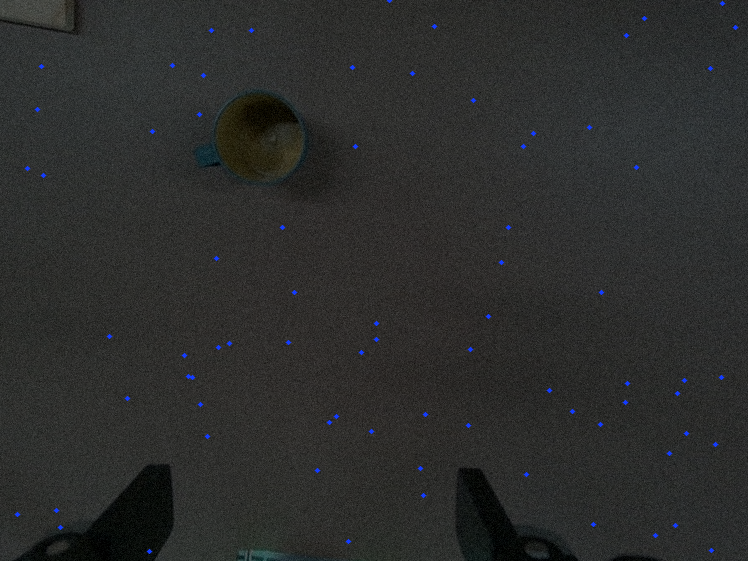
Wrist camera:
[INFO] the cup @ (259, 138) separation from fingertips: 44.2 centimetres
